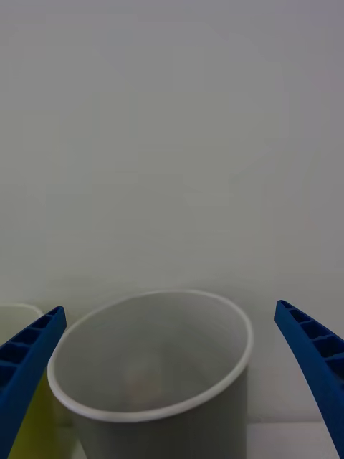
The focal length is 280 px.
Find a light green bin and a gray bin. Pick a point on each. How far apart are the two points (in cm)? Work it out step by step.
Light green bin: at (32, 424), depth ≈ 32.1 cm
Gray bin: at (107, 338), depth ≈ 35.1 cm
Offset in the image plane ≈ 11.9 cm
Depth offset = 35.1 - 32.1 = 3.0 cm
Straight-line distance = √(offset in the image plane² + depth offset²) = √(11.9² + 3.0²) = 12.3 cm
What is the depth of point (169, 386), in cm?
39.0
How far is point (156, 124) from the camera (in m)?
0.334
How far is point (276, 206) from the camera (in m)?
0.344
